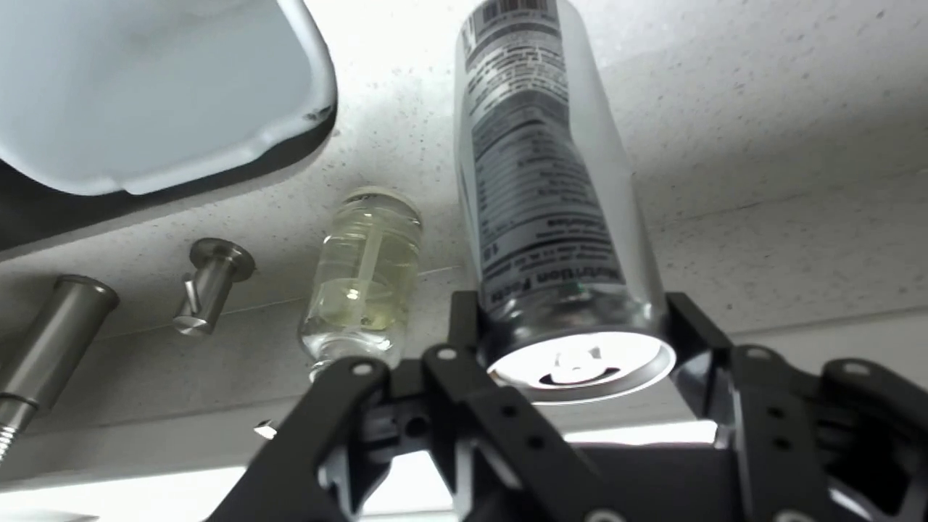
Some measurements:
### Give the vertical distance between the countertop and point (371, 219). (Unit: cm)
2.2 cm

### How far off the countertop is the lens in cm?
29.5 cm

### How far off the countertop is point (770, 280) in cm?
6.7 cm

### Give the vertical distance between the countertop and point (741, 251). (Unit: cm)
3.9 cm

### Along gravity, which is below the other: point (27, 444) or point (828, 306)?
point (828, 306)

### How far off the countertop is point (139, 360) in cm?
3.8 cm

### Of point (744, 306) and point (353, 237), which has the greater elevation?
point (744, 306)

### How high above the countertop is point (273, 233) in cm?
0.0 cm

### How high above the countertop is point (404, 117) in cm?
0.0 cm

